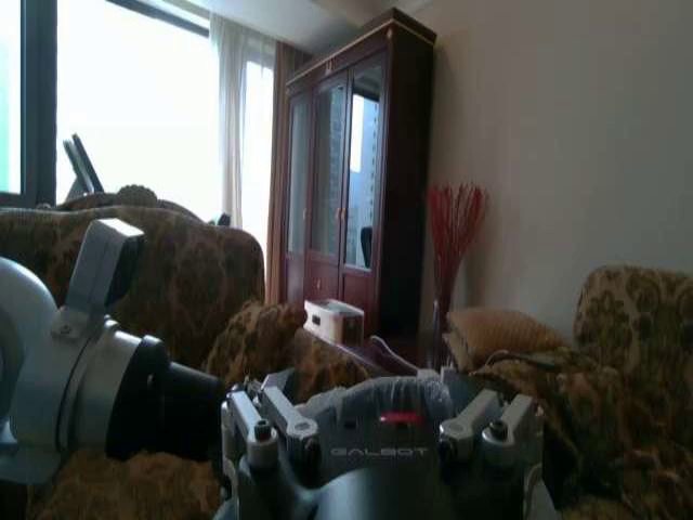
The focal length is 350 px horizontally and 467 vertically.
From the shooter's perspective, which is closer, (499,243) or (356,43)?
(499,243)

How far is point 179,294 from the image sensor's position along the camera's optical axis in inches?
53.89

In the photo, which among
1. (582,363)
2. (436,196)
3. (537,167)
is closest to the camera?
(582,363)

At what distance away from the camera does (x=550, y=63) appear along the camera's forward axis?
191.0 centimetres

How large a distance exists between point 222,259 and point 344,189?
1.419 m

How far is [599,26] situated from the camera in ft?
5.669

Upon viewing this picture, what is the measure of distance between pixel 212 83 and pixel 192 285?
8.809 ft

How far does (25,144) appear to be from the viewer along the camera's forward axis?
2.758 meters

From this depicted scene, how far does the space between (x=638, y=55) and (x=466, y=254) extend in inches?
44.43

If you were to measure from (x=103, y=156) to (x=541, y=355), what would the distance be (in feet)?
11.745

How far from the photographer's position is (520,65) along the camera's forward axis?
2.051m

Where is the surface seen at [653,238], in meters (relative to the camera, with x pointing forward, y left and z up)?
(1.547, -1.343, 0.095)

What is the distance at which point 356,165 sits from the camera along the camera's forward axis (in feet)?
8.649

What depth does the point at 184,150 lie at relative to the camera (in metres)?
3.502

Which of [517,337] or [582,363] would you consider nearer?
[582,363]

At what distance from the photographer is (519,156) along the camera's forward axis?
204.7 centimetres

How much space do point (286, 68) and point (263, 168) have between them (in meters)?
0.864

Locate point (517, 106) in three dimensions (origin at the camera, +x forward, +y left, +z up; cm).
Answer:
(206.4, -98.3, 71.0)

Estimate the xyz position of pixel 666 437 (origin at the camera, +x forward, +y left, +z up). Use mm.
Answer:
(1079, -975, -392)

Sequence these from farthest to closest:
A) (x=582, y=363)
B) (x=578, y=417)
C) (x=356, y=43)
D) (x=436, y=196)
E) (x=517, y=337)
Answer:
(x=356, y=43) > (x=436, y=196) > (x=517, y=337) > (x=582, y=363) > (x=578, y=417)

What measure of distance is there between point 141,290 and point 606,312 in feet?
5.940

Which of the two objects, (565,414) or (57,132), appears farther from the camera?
(57,132)

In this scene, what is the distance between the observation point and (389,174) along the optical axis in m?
2.379
